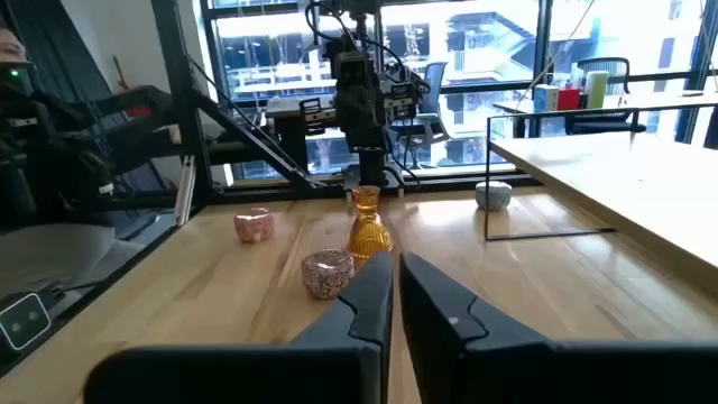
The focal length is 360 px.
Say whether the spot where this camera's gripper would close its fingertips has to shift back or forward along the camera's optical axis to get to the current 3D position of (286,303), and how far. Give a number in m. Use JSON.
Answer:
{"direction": "forward", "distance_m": 0.310}

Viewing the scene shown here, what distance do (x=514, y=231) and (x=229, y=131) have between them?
1.833ft

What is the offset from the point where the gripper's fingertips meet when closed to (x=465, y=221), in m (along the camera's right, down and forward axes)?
(0.154, 0.014, 0.496)

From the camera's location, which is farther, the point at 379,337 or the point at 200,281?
the point at 200,281

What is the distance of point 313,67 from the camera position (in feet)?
10.716

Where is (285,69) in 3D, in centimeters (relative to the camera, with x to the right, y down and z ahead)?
(-73.1, -120.6, 328.6)

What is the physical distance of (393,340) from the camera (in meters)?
0.351

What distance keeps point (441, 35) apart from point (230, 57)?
1963mm

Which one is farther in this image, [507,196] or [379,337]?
[507,196]

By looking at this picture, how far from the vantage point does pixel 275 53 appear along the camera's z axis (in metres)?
3.255

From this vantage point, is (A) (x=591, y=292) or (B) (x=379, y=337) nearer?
(B) (x=379, y=337)

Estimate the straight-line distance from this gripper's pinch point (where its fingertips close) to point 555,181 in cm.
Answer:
27.3

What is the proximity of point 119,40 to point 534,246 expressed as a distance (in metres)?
3.624

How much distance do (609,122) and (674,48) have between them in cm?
153.5

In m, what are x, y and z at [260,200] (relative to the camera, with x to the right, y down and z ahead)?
(-0.223, -0.004, 0.769)

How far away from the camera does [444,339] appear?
6.5cm

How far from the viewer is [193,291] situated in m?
0.455

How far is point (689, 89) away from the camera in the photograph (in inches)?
135.16

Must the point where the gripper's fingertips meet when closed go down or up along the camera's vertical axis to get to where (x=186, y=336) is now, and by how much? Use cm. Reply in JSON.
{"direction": "down", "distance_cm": 12.0}

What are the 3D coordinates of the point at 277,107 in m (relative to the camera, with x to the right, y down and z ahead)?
(-0.298, -0.320, 1.222)

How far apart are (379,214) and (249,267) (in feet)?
0.830

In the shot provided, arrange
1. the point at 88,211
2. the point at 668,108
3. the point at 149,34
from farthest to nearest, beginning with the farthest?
the point at 149,34 > the point at 668,108 > the point at 88,211

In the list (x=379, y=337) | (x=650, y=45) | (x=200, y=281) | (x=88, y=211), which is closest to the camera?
(x=379, y=337)

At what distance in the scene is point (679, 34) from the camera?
130.26 inches

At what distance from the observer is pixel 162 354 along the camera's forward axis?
0.114 ft

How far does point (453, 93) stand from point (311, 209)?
10.209ft

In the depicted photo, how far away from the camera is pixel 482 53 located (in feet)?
11.236
